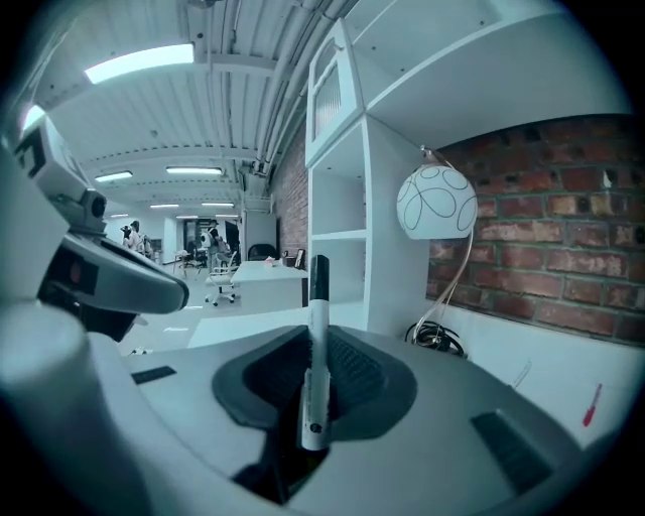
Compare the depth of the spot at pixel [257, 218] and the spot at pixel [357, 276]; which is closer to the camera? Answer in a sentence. The spot at pixel [357, 276] is closer.
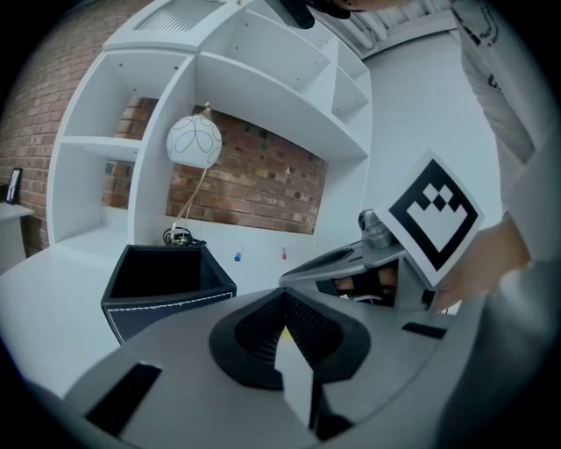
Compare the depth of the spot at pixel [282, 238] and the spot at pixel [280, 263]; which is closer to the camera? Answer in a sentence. The spot at pixel [280, 263] is closer.
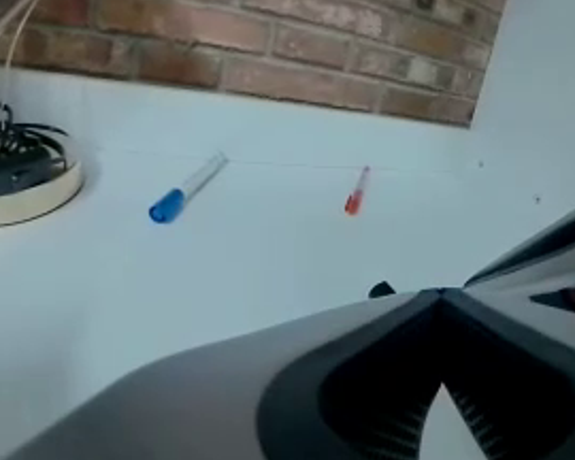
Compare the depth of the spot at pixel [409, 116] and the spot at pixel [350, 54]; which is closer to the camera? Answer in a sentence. The spot at pixel [350, 54] is closer.
